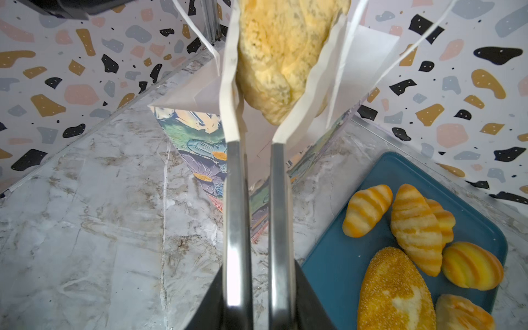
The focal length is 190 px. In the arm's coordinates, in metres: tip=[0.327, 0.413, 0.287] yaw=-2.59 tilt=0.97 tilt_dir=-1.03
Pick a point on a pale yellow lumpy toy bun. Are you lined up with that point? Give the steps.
Pale yellow lumpy toy bun: pixel (285, 29)
Going straight down, the gripper lands at: (257, 269)
Error right in the picture ≈ 0.013 m
Error up in the picture ≈ 0.106 m
Picture right, in the arm's axes = (cos(yaw), sin(yaw)) = (cos(-2.59), sin(-2.59)) = (-0.852, -0.524)
Picture up, in the arm's axes = (-sin(yaw), cos(yaw)) = (0.524, -0.852)
Move = error right * picture right + error up * picture up = 0.013 * (-0.852, -0.524) + 0.106 * (0.524, -0.852) = (0.044, -0.097) m
Target = tip + move = (0.327, 0.413) + (0.044, -0.097) = (0.371, 0.316) m
Length of the move = sqrt(0.044^2 + (-0.097)^2) = 0.107 m
Lined up (within 0.02 m)? 0.107 >= 0.02, so no
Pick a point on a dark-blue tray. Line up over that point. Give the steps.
Dark-blue tray: pixel (336, 264)
Going straight down, the gripper lands at: (257, 269)
Error right in the picture ≈ 0.149 m
Error up in the picture ≈ 0.010 m
Picture right, in the arm's axes = (cos(yaw), sin(yaw)) = (cos(-2.59), sin(-2.59)) = (-0.852, -0.524)
Picture up, in the arm's axes = (-sin(yaw), cos(yaw)) = (0.524, -0.852)
Move = error right * picture right + error up * picture up = 0.149 * (-0.852, -0.524) + 0.010 * (0.524, -0.852) = (-0.122, -0.087) m
Target = tip + move = (0.327, 0.413) + (-0.122, -0.087) = (0.205, 0.326) m
Length of the move = sqrt((-0.122)^2 + (-0.087)^2) = 0.150 m
Lined up to begin with (within 0.02 m)? 0.150 >= 0.02, so no
